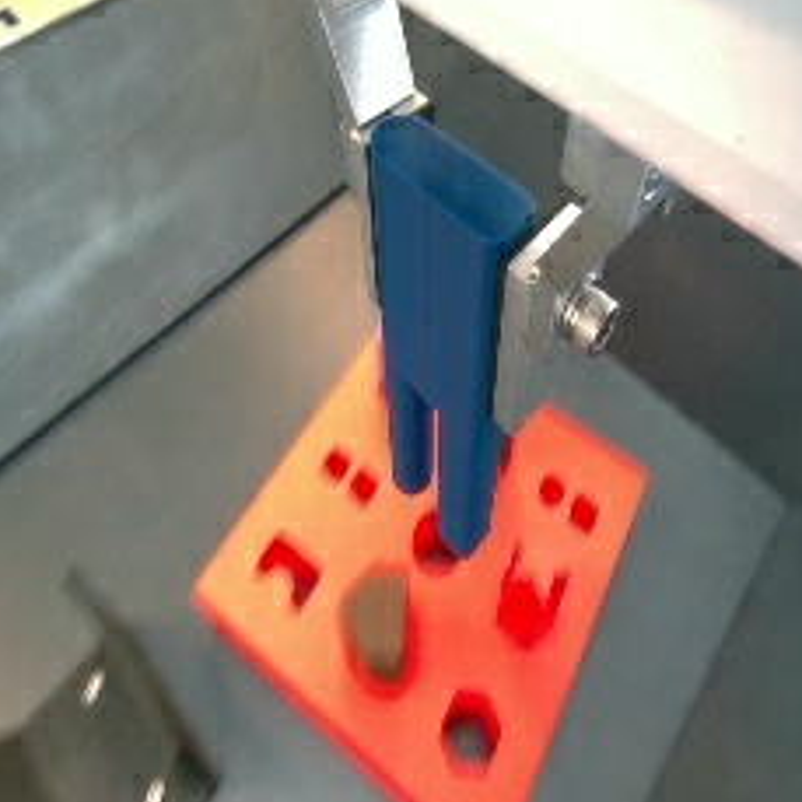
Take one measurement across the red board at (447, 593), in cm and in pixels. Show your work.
Actual size ≈ 22.5 cm
Opposite edges: (278, 473), (569, 679)
Apparent size = √((569 - 278)² + (679 - 473)²) = 357 px
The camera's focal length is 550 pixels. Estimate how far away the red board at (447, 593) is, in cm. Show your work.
Distance from the camera = focal length · actual size / apparent size = 550 · 22.5 / 357 = 34.7 cm
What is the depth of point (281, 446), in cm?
46.6
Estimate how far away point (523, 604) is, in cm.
32.5
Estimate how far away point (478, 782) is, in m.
0.311
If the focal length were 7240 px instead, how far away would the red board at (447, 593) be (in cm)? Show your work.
Distance from the camera = focal length · actual size / apparent size = 7240 · 22.5 / 357 = 456.3 cm
